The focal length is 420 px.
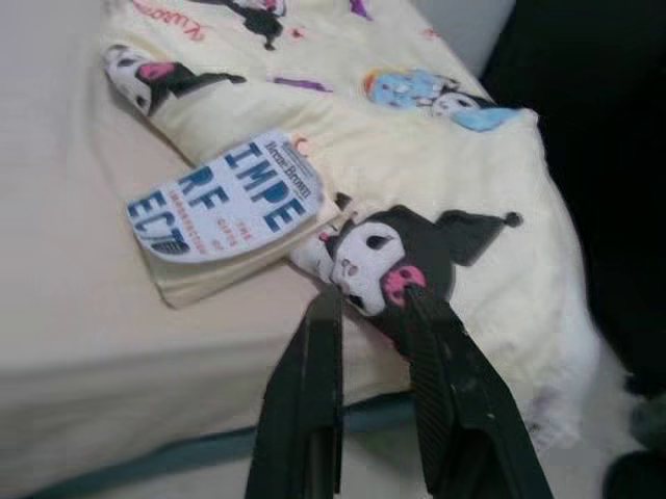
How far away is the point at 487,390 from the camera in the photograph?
7.3cm

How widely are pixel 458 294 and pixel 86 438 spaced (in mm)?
410

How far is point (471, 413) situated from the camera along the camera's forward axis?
0.07 metres

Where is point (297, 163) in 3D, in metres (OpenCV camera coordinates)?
(-0.039, -0.089, 0.466)

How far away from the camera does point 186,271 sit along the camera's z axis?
403 millimetres

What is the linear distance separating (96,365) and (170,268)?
0.11 meters

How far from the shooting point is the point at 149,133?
56.3 cm

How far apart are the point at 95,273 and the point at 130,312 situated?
5.8 cm

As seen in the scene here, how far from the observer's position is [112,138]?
21.36 inches

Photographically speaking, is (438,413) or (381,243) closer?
(438,413)

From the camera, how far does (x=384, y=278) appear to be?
411 millimetres

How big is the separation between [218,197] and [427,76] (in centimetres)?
48.7

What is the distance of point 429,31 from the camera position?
86.7cm

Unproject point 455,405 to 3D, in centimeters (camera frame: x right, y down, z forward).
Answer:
(2.0, 2.7, 7.0)

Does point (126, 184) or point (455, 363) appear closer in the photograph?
point (455, 363)

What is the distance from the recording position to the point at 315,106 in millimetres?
520

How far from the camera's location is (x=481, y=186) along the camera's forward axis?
18.35 inches

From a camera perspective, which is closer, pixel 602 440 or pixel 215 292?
pixel 215 292

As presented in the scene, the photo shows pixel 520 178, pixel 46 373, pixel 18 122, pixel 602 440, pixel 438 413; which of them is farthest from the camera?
pixel 602 440

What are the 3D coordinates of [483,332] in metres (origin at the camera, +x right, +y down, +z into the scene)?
(0.141, 0.082, 0.395)

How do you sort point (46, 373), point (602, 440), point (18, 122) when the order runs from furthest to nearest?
point (602, 440), point (18, 122), point (46, 373)

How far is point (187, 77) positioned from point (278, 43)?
27.7cm

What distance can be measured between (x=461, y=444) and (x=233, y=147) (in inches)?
18.74
